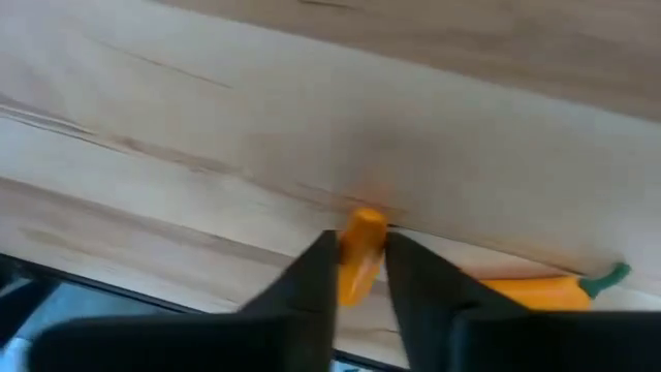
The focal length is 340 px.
What depth does the camera see the green stem at (607, 280) at in cm? A rough figure will do.

10 cm

So how far away from us is the small orange tapered toy vegetable at (359, 249) in this picture in cm? A rough figure will do.

10 cm

between the spot at pixel (525, 224) and the spot at pixel (248, 212) which is further from camera

The spot at pixel (248, 212)

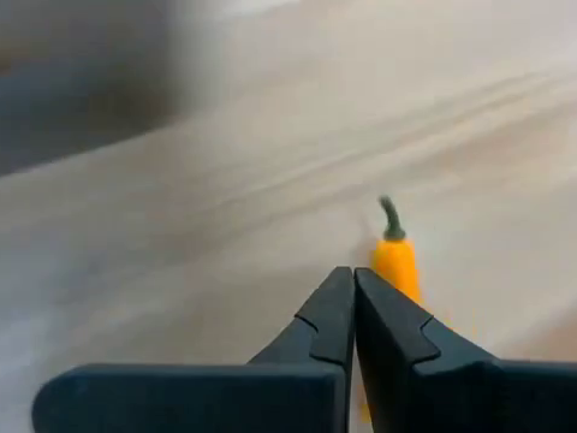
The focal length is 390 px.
What depth does the camera see the spot at pixel (159, 237) at in cm? A rough figure will do.

12 cm

So how far away from us is the spot at pixel (69, 41) in this picture in cm? A rough figure will do.

12 cm

between the spot at pixel (369, 164) and the spot at pixel (424, 326) which is further from camera

The spot at pixel (369, 164)

